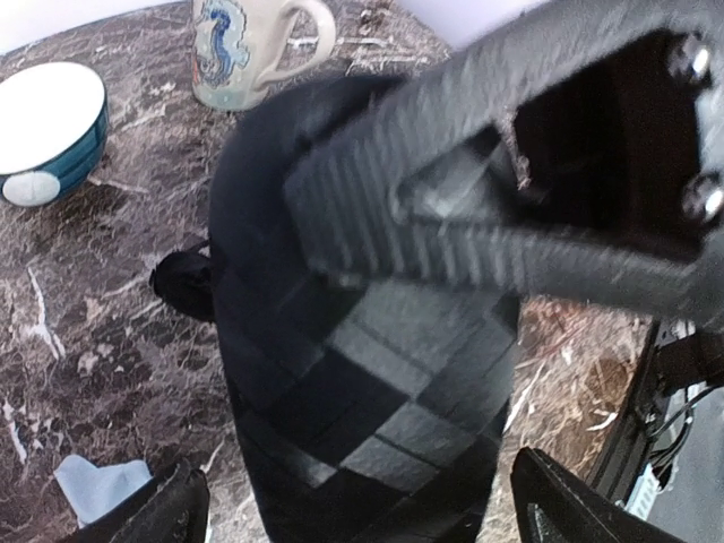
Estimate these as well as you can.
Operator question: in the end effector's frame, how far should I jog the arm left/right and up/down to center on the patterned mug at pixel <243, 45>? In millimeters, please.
left 87 mm; up 142 mm
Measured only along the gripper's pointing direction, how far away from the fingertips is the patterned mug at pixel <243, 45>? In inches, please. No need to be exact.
9 in
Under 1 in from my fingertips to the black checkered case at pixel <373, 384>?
no
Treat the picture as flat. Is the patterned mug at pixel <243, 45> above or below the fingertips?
above
